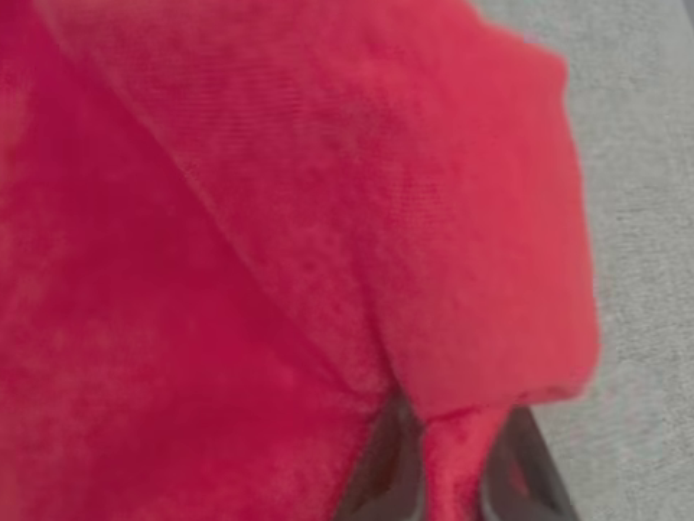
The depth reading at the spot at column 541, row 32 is 206 millimeters.
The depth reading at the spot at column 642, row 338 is 181 millimeters.
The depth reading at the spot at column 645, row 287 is 187 millimeters.
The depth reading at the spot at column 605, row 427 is 167 millimeters.
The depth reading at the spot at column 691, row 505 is 169 millimeters.
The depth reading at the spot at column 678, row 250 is 196 millimeters.
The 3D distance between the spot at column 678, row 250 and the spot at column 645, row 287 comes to 20 millimeters.
